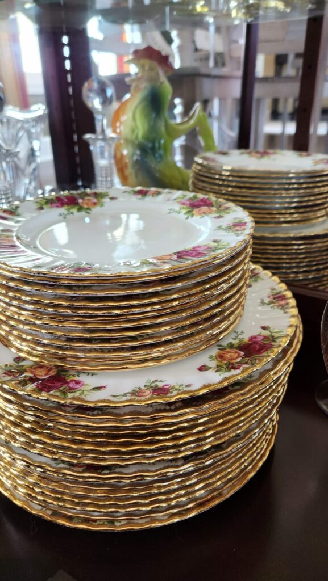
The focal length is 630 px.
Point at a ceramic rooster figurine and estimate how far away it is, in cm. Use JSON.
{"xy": [153, 126], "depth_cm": 89.0}
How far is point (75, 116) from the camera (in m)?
1.019
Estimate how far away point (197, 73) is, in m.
1.016
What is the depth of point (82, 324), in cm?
52.8
